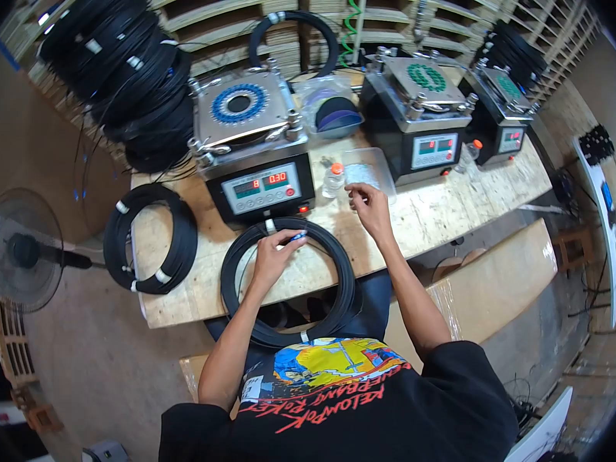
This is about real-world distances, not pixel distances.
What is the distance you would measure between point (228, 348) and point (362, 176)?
535mm

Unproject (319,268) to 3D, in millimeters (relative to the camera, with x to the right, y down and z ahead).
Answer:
(30, 94, 588)

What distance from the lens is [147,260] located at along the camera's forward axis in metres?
0.585

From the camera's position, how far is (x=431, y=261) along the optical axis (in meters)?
1.342

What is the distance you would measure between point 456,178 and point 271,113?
2.006 feet

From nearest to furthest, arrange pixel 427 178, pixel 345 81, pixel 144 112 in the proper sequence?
pixel 144 112 < pixel 345 81 < pixel 427 178

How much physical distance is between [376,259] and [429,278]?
1.028 meters

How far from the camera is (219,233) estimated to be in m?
0.608

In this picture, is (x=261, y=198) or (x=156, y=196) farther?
(x=156, y=196)

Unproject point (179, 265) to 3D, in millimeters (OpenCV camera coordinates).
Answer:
(-316, 86, 517)

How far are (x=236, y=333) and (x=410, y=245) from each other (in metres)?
0.483

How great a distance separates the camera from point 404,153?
511 mm

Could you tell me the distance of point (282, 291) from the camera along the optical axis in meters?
0.575

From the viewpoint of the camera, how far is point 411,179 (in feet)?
2.130

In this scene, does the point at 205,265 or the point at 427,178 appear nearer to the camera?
the point at 205,265

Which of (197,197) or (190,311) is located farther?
(197,197)

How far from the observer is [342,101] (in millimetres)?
610

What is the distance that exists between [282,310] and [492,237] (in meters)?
1.567

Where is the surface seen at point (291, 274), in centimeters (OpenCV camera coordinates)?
(-4.1, 10.9, 58.7)

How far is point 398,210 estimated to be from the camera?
2.070ft

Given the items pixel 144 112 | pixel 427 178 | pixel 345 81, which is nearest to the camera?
pixel 144 112

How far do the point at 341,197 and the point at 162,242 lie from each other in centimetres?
53.4

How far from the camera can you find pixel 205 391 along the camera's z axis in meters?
0.325
